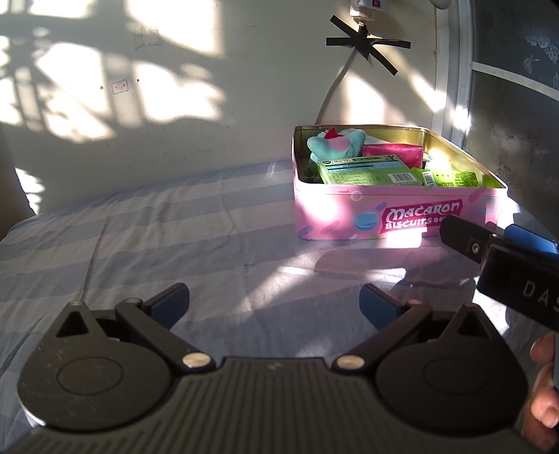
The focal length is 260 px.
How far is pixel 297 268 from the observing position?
0.268m

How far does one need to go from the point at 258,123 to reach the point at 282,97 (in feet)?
0.236

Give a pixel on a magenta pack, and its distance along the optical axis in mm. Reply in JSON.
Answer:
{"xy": [393, 154], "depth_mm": 355}

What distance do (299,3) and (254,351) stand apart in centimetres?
55.3

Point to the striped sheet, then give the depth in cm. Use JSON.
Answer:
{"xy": [157, 238], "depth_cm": 32.7}

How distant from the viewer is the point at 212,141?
483 mm

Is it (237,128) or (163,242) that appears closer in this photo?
(163,242)

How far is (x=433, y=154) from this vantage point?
1.554ft

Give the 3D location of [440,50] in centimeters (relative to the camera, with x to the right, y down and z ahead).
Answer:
(42.5, -44.9, 44.8)

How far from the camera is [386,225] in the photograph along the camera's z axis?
28.0cm

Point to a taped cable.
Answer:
(334, 87)

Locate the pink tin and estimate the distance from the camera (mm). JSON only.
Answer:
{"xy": [391, 218], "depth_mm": 275}

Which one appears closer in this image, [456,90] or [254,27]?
[254,27]

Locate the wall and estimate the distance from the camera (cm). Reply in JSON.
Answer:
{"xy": [210, 105], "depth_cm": 43.9}

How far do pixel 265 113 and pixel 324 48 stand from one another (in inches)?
7.29

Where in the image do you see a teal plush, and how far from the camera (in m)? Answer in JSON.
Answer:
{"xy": [332, 145], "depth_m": 0.349}

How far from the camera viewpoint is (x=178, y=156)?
478 mm

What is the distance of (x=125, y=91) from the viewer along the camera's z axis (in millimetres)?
372

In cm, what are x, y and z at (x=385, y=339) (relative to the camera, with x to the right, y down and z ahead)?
(3.4, 3.4, 6.9)

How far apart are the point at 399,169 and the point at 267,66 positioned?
30.7cm

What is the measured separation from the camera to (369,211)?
0.271m

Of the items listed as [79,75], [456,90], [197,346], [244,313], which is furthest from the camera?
[456,90]

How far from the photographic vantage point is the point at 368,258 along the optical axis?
0.270m
